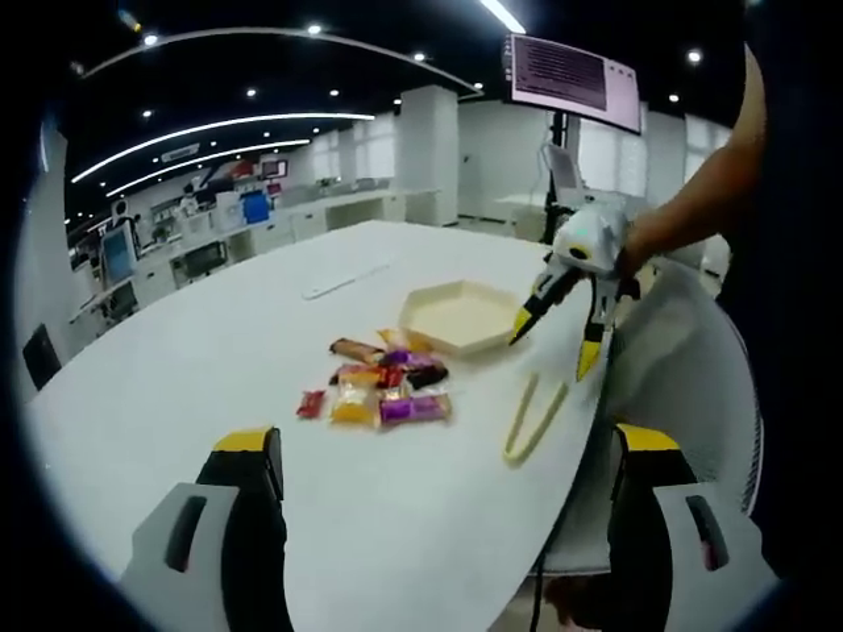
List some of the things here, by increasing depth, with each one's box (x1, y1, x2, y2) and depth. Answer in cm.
yellow tongs: [503, 373, 568, 466], 24.5 cm
purple candy packet: [381, 395, 450, 425], 29.0 cm
small red candy: [296, 390, 325, 419], 29.2 cm
small red candy: [377, 366, 404, 390], 34.4 cm
purple candy packet: [381, 349, 441, 370], 35.6 cm
beige hexagonal tray: [399, 280, 520, 356], 48.5 cm
blue box: [242, 192, 270, 224], 197.2 cm
monitor: [205, 175, 234, 194], 376.0 cm
monitor: [261, 159, 287, 179], 407.0 cm

